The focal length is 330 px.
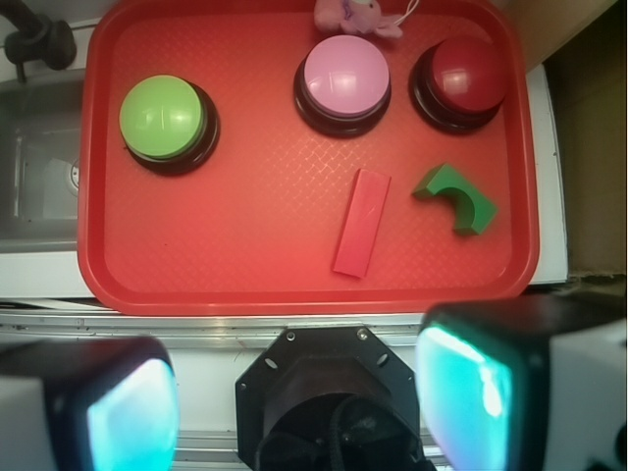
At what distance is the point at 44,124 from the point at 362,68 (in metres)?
0.294

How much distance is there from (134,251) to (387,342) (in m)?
0.235

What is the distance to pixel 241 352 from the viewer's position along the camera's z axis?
28.0cm

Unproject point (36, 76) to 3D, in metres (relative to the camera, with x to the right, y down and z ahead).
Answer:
(-0.255, -0.160, 0.287)

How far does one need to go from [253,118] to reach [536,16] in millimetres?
267

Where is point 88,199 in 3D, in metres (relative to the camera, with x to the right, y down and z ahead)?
(-0.182, -0.035, 0.273)

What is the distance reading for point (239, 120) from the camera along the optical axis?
0.289 meters

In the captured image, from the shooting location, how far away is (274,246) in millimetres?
285

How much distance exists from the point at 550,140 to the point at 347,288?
0.247 meters

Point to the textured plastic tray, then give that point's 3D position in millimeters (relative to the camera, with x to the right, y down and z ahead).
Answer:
(244,264), at (-47, 21, 284)

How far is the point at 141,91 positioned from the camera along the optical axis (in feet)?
0.834

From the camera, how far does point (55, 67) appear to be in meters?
0.285

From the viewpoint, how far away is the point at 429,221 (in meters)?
0.291

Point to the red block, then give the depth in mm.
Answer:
(362, 223), 273 mm

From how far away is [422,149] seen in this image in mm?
293

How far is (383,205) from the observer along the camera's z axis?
27.4cm

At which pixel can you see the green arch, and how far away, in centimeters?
(456, 197), 28.0 centimeters
